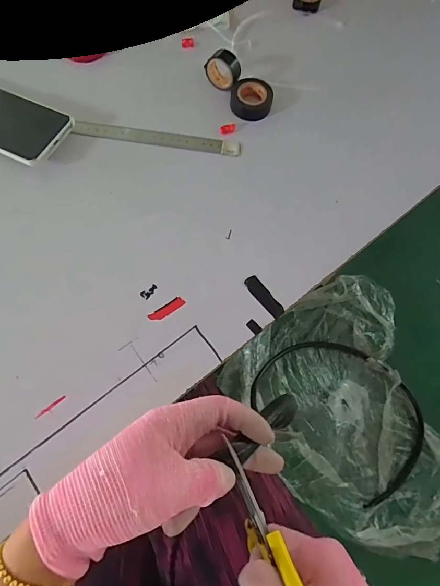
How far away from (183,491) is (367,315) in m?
1.01

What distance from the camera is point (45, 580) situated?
0.20m

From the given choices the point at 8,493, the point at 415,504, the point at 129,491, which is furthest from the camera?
the point at 415,504

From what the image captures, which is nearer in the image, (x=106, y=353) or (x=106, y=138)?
(x=106, y=353)

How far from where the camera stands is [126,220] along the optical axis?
1.314 ft

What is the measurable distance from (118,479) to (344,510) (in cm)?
91.3

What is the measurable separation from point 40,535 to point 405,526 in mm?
974

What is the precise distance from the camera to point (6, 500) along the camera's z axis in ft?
0.98

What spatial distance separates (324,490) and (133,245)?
851 mm

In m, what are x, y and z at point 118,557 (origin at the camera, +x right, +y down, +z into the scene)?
(-0.111, 0.287, 0.393)

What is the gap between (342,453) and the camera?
0.98 m

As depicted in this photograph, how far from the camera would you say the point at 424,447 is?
3.268 feet

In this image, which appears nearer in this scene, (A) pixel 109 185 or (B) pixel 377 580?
(A) pixel 109 185

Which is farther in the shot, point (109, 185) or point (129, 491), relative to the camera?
point (109, 185)

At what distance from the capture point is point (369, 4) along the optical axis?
541mm

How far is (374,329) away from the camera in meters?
1.10

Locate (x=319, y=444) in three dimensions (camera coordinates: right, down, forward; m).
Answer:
(0.267, 0.408, 0.984)

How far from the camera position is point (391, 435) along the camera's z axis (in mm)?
980

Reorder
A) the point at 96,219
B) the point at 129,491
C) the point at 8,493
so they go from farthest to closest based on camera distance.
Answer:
the point at 96,219, the point at 8,493, the point at 129,491

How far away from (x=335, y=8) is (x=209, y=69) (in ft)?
0.78

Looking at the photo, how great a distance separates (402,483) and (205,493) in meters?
0.97

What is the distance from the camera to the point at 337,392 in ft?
3.18

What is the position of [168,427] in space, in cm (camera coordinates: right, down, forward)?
(-3.3, 8.7, 23.5)
